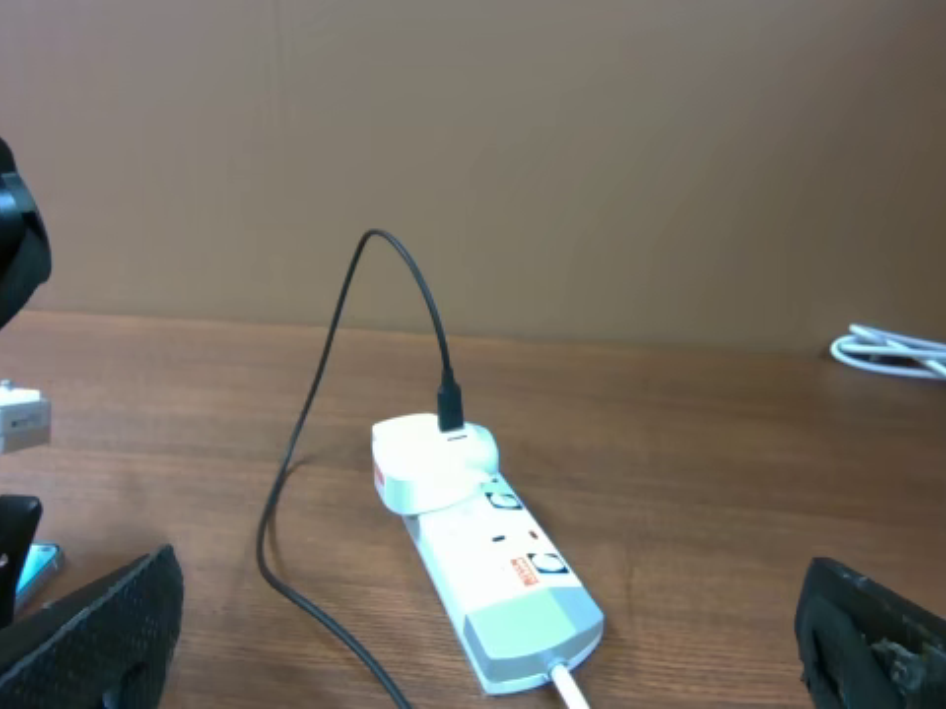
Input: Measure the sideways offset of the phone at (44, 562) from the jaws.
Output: Roughly 233 millimetres left.
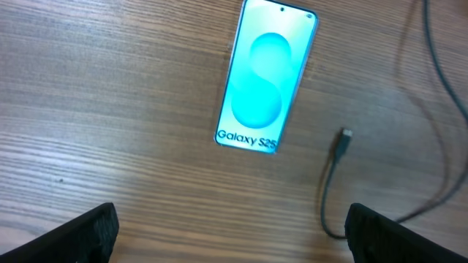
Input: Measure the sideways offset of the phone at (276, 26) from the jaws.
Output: Roughly 39 millimetres right.
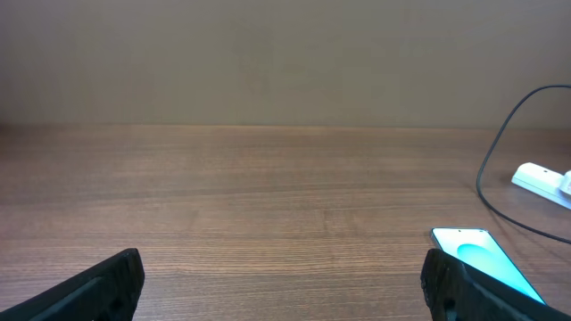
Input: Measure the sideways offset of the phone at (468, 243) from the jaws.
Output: Roughly 212 millimetres right.
